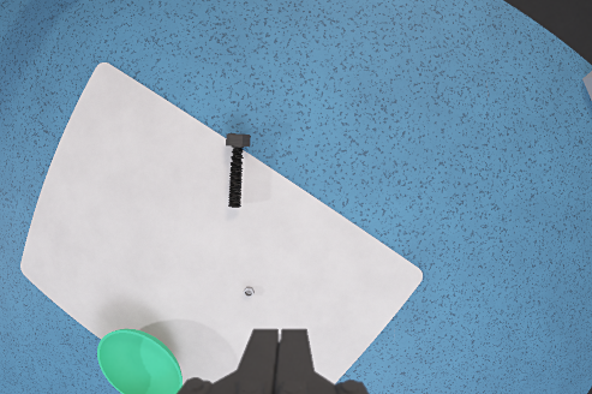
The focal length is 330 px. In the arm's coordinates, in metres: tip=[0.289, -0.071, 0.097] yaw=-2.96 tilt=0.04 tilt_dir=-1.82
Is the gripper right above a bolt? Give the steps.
Bolt: pixel (237, 167)
Where the gripper would land: (291, 227)
Error right in the picture ≈ -0.044 m
Error up in the picture ≈ 0.057 m
Picture right, in the arm's axes = (cos(yaw), sin(yaw)) = (cos(-2.96), sin(-2.96)) = (-0.984, -0.181)
Picture up, in the arm's axes = (-sin(yaw), cos(yaw)) = (0.181, -0.984)
Move = error right × picture right + error up × picture up = -0.044 × (-0.984, -0.181) + 0.057 × (0.181, -0.984) = (0.054, -0.048) m
New position = tip + move = (0.289, -0.071) + (0.054, -0.048) = (0.343, -0.119) m
Length of the move = √(0.054² + (-0.048)²) = 0.072 m
Lined up (within 0.02 m)? 0.072 ≥ 0.02, so no
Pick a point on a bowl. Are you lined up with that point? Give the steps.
Bowl: pixel (139, 366)
Where the gripper would land: (291, 227)
Error right in the picture ≈ -0.185 m
Error up in the picture ≈ -0.165 m
Picture right, in the arm's axes = (cos(yaw), sin(yaw)) = (cos(-2.96), sin(-2.96)) = (-0.984, -0.181)
Picture up, in the arm's axes = (-sin(yaw), cos(yaw)) = (0.181, -0.984)
Move = error right × picture right + error up × picture up = -0.185 × (-0.984, -0.181) + (-0.165) × (0.181, -0.984) = (0.152, 0.196) m
New position = tip + move = (0.289, -0.071) + (0.152, 0.196) = (0.441, 0.125) m
Length of the move = √(0.152² + 0.196²) = 0.248 m
Lined up (within 0.02 m)? 0.248 ≥ 0.02, so no
